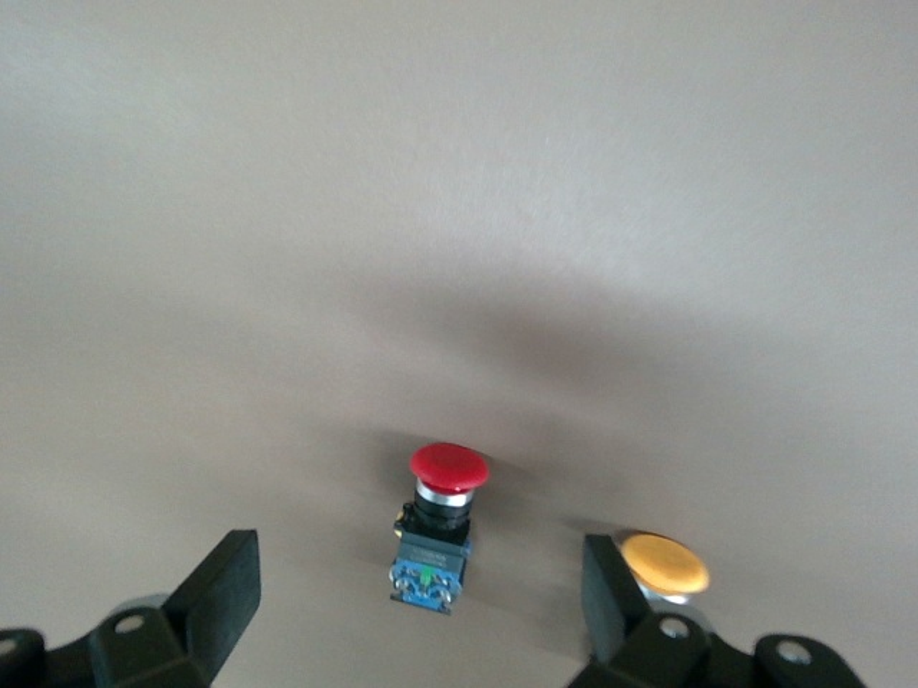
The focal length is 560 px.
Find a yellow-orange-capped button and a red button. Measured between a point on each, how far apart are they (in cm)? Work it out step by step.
Yellow-orange-capped button: at (664, 565), depth ≈ 25.6 cm
Red button: at (451, 469), depth ≈ 26.8 cm
Gap across the image ≈ 10.8 cm
Depth gap = 26.8 - 25.6 = 1.2 cm
Distance = sqrt(gap across the image^2 + depth gap^2) = sqrt(10.8^2 + 1.2^2) = 10.9 cm
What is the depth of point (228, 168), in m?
0.29
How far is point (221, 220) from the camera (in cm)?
29.2
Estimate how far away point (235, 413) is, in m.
0.31
